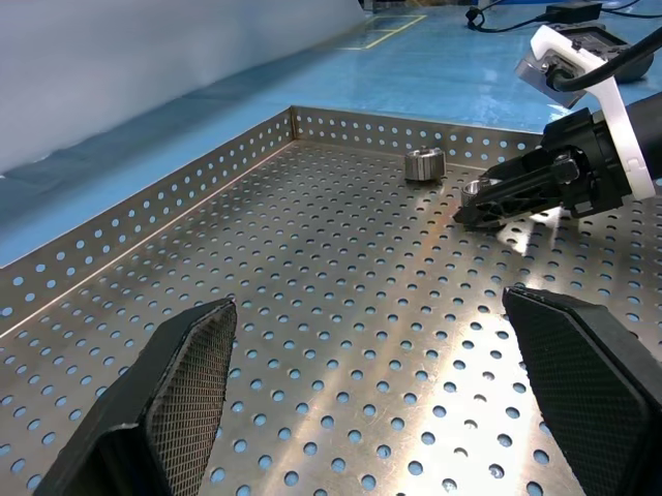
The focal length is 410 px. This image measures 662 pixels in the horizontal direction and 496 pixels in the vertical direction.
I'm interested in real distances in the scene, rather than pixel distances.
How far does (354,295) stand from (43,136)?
482 mm

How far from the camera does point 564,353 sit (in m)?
0.079

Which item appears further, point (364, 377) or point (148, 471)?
point (364, 377)

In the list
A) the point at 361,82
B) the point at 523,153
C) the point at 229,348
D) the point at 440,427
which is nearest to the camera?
the point at 229,348

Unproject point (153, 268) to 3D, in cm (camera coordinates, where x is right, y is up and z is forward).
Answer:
(-13.1, -1.2, 29.9)

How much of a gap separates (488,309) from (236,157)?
274 millimetres

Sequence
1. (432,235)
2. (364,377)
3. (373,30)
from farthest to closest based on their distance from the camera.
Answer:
(373,30)
(432,235)
(364,377)

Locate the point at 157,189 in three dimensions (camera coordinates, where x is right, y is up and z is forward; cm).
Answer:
(-14.2, 5.1, 33.2)

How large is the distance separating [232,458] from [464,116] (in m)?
0.444

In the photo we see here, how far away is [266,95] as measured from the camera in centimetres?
62.0

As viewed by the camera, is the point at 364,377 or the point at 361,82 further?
the point at 361,82

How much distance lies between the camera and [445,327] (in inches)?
9.09

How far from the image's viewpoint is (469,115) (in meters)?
0.485

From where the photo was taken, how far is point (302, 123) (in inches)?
17.90

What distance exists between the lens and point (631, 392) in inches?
2.42

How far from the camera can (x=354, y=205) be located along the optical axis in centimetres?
34.4

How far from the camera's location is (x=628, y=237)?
0.277m

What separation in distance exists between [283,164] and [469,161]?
0.181 meters

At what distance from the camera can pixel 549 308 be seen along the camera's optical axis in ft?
0.277

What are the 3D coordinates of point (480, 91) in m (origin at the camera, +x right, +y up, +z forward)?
(0.200, 0.218, 0.548)

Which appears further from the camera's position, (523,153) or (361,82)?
(361,82)

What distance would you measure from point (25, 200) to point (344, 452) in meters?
0.424

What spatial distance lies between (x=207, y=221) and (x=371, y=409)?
21.8 cm
